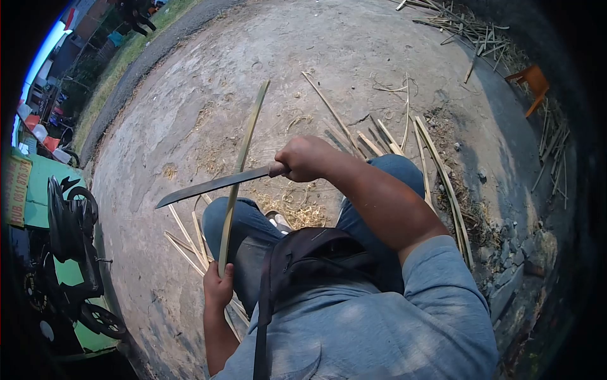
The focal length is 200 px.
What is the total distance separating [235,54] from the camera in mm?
1069

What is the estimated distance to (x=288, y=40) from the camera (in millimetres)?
1016

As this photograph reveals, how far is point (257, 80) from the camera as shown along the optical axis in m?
0.959

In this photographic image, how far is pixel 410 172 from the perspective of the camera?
0.351 metres

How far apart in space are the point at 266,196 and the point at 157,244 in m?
0.718

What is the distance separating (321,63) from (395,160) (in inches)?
34.44

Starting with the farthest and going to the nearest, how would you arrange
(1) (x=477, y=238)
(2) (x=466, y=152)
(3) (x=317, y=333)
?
(2) (x=466, y=152)
(1) (x=477, y=238)
(3) (x=317, y=333)

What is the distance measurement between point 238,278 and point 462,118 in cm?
121.0

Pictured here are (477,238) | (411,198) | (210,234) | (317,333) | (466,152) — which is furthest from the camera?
(466,152)

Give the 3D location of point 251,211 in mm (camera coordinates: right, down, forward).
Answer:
(-132, 45, 471)

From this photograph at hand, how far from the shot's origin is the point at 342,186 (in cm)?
32.5

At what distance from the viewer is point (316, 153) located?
1.113 ft

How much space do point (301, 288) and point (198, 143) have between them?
95.6 cm

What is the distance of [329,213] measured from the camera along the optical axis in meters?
0.773

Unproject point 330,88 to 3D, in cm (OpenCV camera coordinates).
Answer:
(13.2, -52.8, 87.5)

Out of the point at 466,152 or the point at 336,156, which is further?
the point at 466,152

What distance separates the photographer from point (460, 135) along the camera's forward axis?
2.369 feet

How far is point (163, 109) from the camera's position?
106.9 centimetres

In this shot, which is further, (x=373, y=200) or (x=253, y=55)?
(x=253, y=55)

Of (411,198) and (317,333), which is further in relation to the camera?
(411,198)

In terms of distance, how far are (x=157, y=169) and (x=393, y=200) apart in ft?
4.103

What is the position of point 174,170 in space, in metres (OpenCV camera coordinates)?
(-0.737, -0.129, 0.918)

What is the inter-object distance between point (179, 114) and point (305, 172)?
116.9cm
